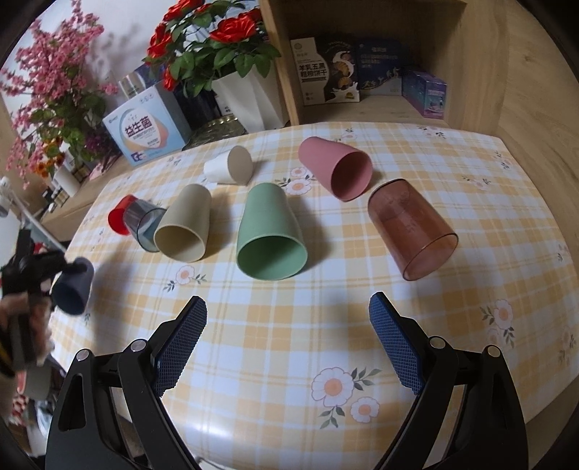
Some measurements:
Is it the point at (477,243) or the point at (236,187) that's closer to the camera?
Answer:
The point at (477,243)
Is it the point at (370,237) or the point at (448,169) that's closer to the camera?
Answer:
The point at (370,237)
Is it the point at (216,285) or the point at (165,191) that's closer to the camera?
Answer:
The point at (216,285)
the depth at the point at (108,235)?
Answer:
Around 15.5in
